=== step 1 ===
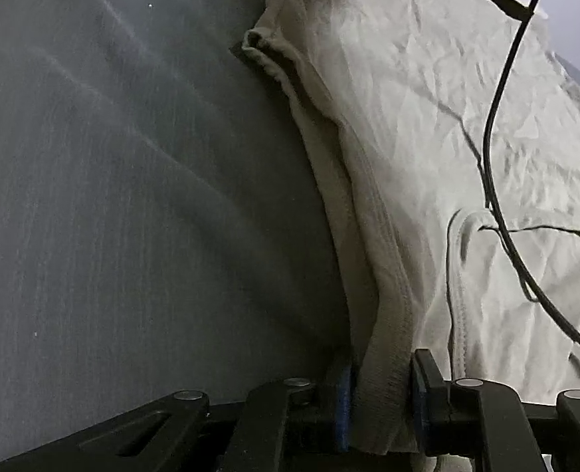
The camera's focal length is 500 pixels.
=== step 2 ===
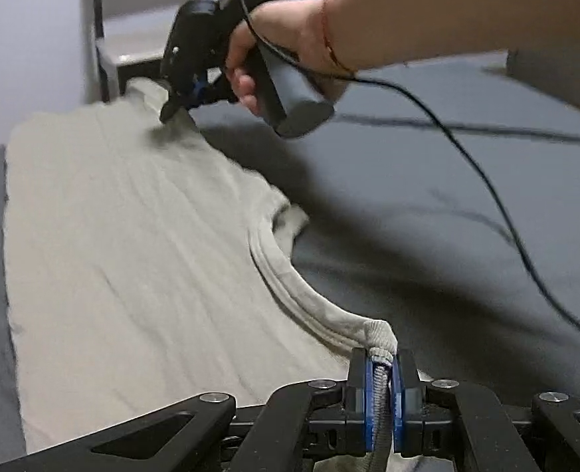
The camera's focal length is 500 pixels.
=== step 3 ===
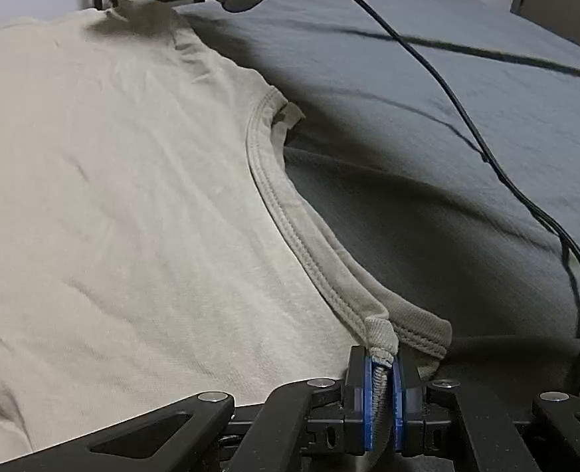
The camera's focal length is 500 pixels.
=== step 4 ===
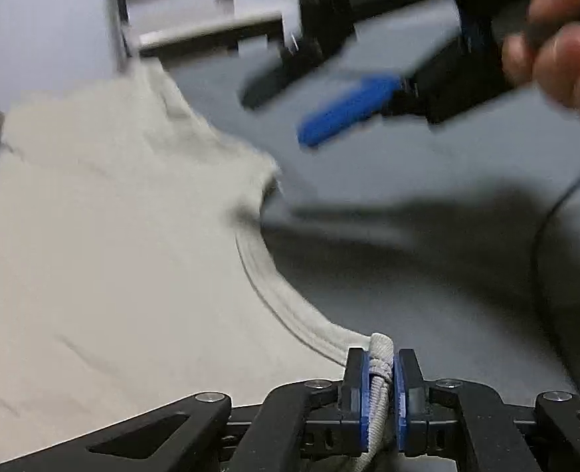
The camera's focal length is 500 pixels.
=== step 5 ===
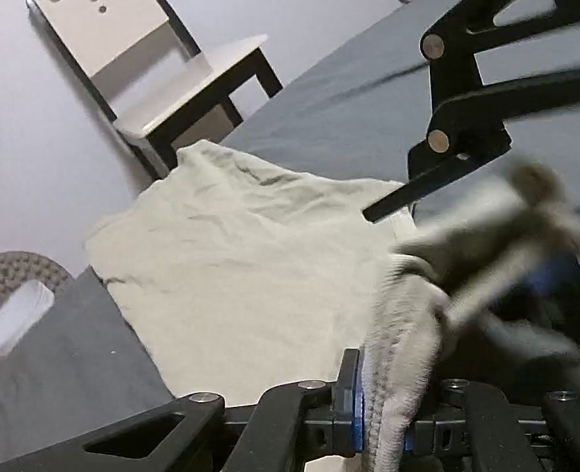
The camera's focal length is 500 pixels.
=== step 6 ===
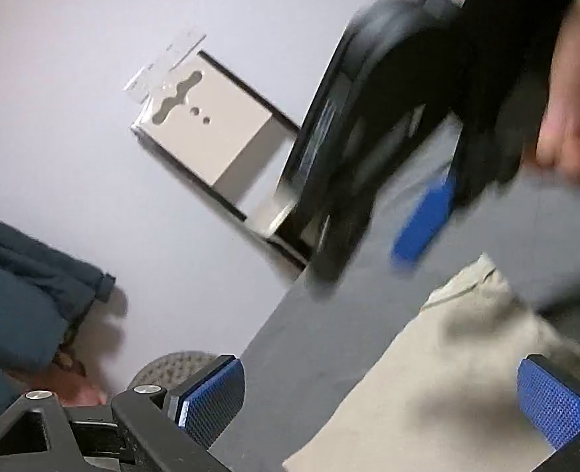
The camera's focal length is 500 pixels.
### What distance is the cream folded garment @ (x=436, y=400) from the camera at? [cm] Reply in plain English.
From the viewpoint of this photo, the cream folded garment @ (x=436, y=400) is 34.3 centimetres away.

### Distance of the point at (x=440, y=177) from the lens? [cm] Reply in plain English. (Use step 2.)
The point at (x=440, y=177) has a depth from the camera of 44.9 centimetres.

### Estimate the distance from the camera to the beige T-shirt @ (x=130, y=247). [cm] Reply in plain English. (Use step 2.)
The distance between the camera and the beige T-shirt @ (x=130, y=247) comes out to 32.4 centimetres.

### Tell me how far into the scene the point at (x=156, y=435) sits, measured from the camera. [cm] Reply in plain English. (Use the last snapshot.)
Along the camera's viewing axis, the point at (x=156, y=435) is 8.5 centimetres out.

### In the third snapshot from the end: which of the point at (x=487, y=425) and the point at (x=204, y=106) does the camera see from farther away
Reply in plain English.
In terms of distance to the camera, between the point at (x=487, y=425) and the point at (x=204, y=106) the larger belongs to the point at (x=204, y=106).

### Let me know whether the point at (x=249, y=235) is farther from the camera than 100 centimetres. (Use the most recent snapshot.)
Yes

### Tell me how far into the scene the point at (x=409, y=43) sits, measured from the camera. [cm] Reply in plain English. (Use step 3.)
In camera coordinates, the point at (x=409, y=43) has a depth of 52.6 centimetres.

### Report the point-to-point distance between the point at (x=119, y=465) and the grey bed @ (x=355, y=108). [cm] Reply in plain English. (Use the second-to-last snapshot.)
A straight line from the point at (x=119, y=465) to the grey bed @ (x=355, y=108) would be 50.6 centimetres long.

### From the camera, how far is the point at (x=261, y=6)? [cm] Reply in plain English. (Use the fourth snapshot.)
Along the camera's viewing axis, the point at (x=261, y=6) is 126.9 centimetres out.

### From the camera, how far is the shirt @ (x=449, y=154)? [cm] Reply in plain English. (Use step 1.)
Judging by eye, the shirt @ (x=449, y=154) is 25.5 centimetres from the camera.

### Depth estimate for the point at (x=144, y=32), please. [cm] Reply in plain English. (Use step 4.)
The point at (x=144, y=32) lies at roughly 116.3 centimetres from the camera.

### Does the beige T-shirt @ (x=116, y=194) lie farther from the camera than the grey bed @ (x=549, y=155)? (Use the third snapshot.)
No

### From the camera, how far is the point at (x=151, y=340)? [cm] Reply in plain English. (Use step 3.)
The point at (x=151, y=340) has a depth from the camera of 19.4 centimetres.

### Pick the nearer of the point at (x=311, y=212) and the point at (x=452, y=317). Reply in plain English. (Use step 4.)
Of the point at (x=311, y=212) and the point at (x=452, y=317), the lower depth value goes to the point at (x=452, y=317).

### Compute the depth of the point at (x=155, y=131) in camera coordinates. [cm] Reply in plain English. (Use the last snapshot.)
The camera is separated from the point at (x=155, y=131) by 159.4 centimetres.

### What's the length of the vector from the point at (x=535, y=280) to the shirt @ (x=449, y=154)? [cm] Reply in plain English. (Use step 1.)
Measured in 3D, the distance from the point at (x=535, y=280) to the shirt @ (x=449, y=154) is 8.0 centimetres.

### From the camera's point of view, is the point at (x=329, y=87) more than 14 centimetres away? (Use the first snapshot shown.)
Yes

